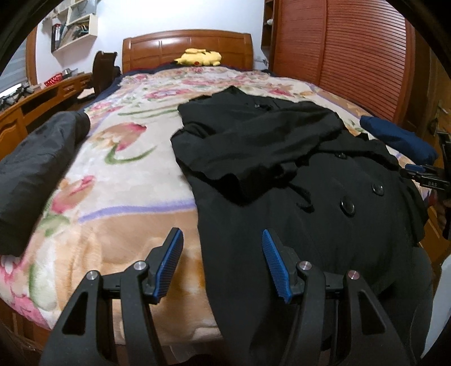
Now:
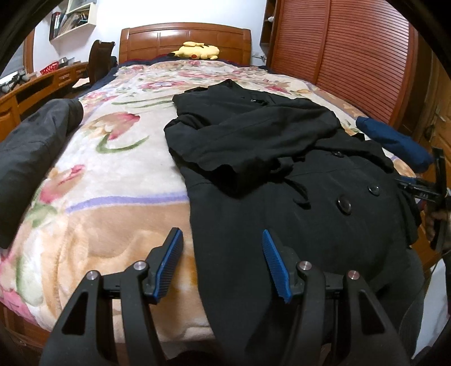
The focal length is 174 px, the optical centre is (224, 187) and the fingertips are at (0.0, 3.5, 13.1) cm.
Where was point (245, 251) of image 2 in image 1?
[250, 255]
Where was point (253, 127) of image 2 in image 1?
[256, 134]
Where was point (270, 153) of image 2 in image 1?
[273, 159]
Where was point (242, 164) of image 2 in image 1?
[245, 172]
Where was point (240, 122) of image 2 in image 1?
[244, 130]
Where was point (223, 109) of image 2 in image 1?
[227, 116]
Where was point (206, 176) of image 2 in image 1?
[212, 185]
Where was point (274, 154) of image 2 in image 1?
[277, 160]
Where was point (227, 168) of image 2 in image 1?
[232, 177]
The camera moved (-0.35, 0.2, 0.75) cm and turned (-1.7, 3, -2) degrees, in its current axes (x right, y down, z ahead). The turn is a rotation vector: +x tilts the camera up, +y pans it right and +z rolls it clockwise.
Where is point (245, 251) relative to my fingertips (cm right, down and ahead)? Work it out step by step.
In image 1: (250, 255)
Lens distortion: small
Without the rotation = (250, 255) rotated by (1.7, -3, 2) degrees = (238, 249)
Disparity in x = 238 - 245 = -7 px, too small to triangulate
Depth by eye ≈ 11.1 cm
Right of the camera ≈ 1.4 cm
Down from the camera ≈ 4.4 cm
Offset = (right, down, depth) - fingertips = (1.4, 4.4, 11.1) - (0.0, 3.5, 13.1) = (1.4, 0.9, -2.0) cm
Between the fingers? yes
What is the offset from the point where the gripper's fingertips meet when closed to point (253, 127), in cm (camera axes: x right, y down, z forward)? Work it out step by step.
In image 1: (256, 134)
Lens distortion: small
Without the rotation = (256, 134) rotated by (1.7, -3, 2) degrees = (249, 130)
Disparity in x = 249 - 253 = -4 px, too small to triangulate
Depth by eye ≈ 23.6 cm
Right of the camera ≈ 4.1 cm
Down from the camera ≈ -8.5 cm
Offset = (right, down, depth) - fingertips = (4.1, -8.5, 23.6) - (0.0, 3.5, 13.1) = (4.1, -12.0, 10.5) cm
Between the fingers? no
